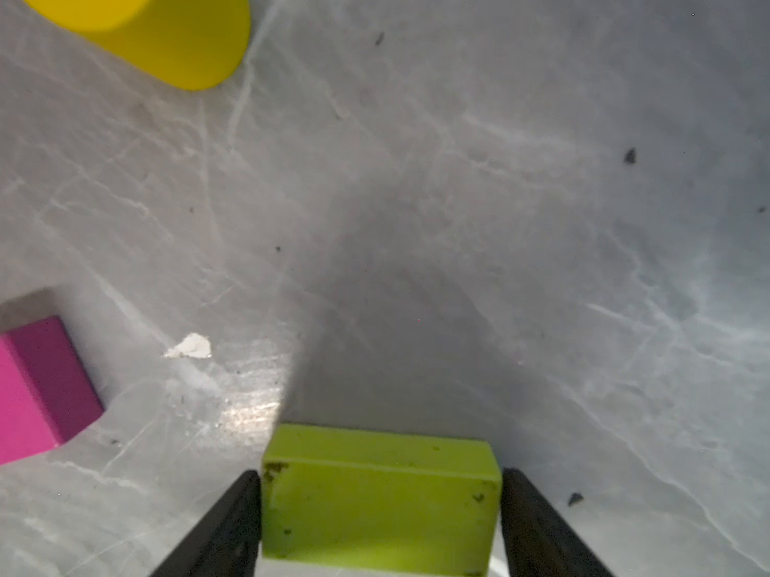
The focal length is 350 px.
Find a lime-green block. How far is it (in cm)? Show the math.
Location: (377, 500)
Edges: (262, 490), (498, 511)
Size in pixels = √((498 − 262)² + (511 − 490)²) = 237 px
Physical size ≈ 5.9 cm
Depth = focal length × physical size ÷ size in pixels = 350 × 5.9 ÷ 237 = 8.7 cm
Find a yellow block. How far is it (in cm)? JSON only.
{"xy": [174, 27], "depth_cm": 6.2}
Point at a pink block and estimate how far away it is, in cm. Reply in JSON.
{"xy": [7, 391], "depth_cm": 8.7}
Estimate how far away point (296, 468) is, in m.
0.087
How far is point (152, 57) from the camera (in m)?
0.067
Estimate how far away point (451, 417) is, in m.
0.100
